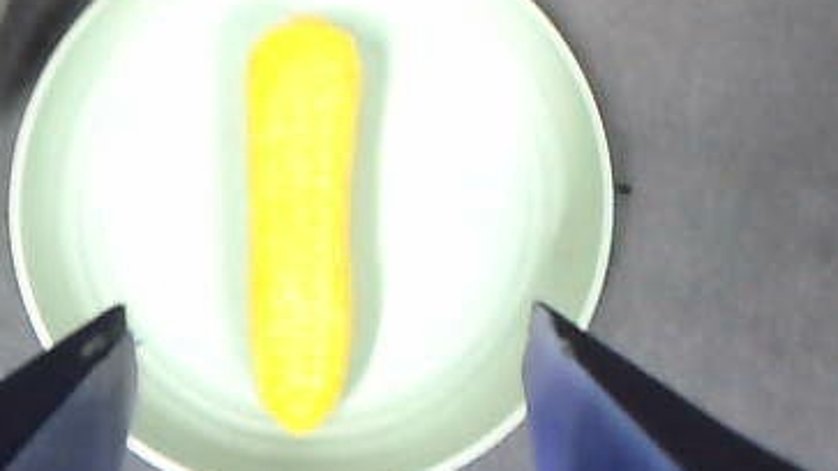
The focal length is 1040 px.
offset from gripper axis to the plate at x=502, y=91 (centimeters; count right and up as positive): (+6.1, -4.9)
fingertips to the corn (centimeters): 19.7
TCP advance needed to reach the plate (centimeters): 23.6
